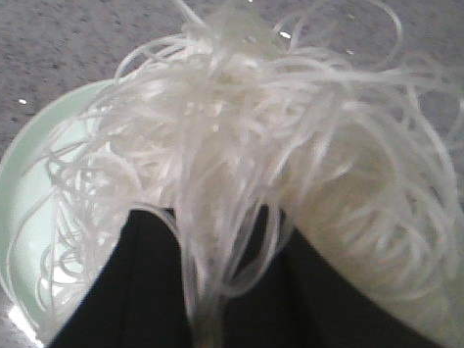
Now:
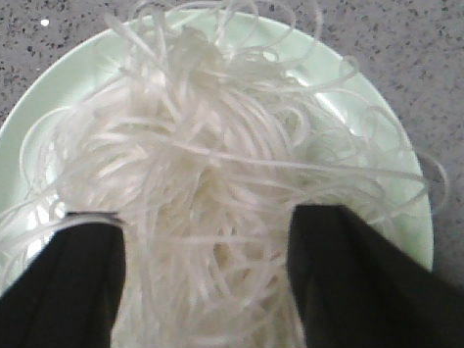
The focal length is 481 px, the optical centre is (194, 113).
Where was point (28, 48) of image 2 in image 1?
[14, 119]
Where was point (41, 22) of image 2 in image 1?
[21, 102]
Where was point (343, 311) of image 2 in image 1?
on the gripper
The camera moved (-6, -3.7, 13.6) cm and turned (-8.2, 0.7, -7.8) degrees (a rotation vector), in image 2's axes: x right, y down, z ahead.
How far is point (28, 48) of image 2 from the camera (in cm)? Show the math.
In image 1: (14, 119)
Lens distortion: small
Corrected for the turn = (14, 119) rotated by (8.2, -0.7, 7.8) degrees = (11, 24)
Disparity in y = 24 - 48 = -24 px
Pixels from centre = 24 - 113 = -89 px
Depth = (focal length * move down - pixels from centre * move ahead) / disparity = (481 * (-3.7) - (-89) * 13.6) / (-24) = (-1779.7 - (-1210.4)) / (-24) = -569.3 / (-24) = 23.7 cm
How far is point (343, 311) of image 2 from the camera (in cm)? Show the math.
In image 1: it moves with the camera, so can't triangulate
Depth by eye: about 8.2 cm
